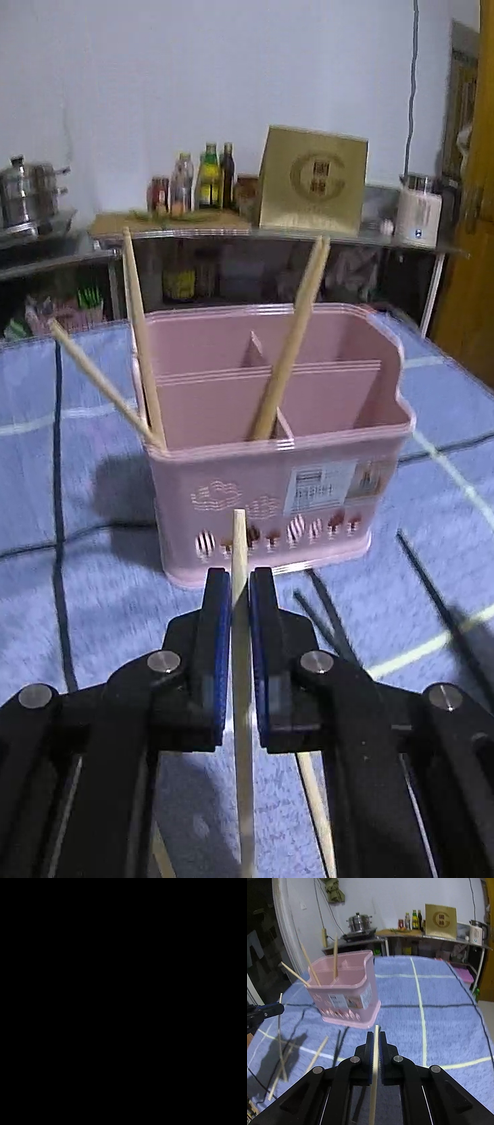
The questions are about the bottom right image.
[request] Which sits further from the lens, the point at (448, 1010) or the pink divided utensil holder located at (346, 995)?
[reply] the point at (448, 1010)
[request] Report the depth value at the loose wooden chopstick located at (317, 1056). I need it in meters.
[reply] approximately 0.224 m
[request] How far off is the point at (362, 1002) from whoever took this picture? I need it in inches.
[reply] approximately 8.8 in
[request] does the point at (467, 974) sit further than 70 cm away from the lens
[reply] yes
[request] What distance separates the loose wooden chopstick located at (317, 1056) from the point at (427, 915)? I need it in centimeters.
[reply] approximately 118.1 cm
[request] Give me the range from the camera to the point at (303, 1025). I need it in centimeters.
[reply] approximately 29.9 cm
